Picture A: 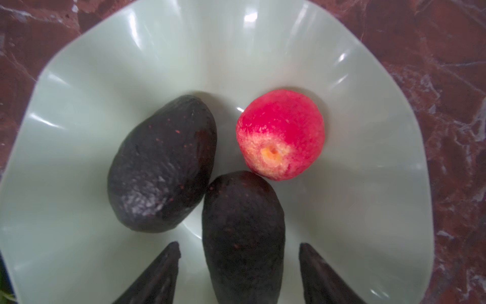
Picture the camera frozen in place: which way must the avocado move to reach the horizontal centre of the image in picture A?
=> right
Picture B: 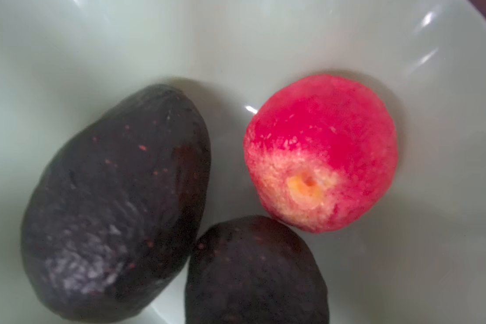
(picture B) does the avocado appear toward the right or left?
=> left
